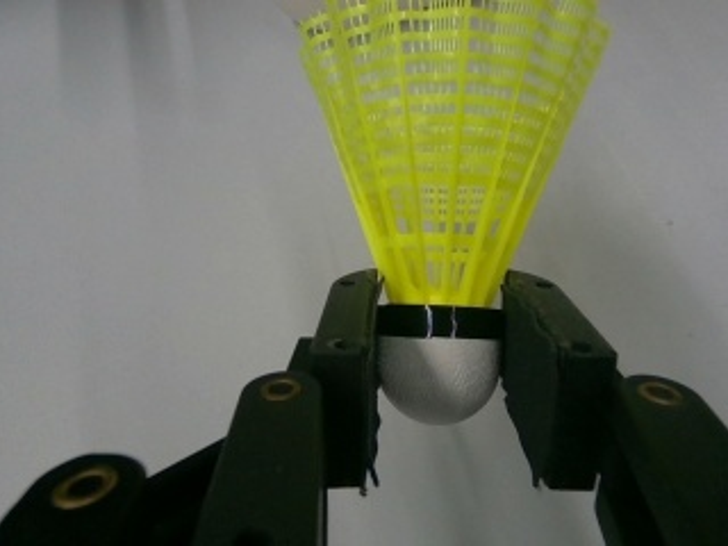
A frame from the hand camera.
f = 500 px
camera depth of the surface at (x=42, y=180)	8.3 inches
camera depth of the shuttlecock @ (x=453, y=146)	2.9 inches
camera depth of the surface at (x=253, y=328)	6.6 inches
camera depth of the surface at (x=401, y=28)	2.7 inches
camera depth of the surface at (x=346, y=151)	3.3 inches
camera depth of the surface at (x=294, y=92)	8.2 inches
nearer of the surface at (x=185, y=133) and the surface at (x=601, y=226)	The surface at (x=601, y=226)
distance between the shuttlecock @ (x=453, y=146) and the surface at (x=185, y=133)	6.5 inches
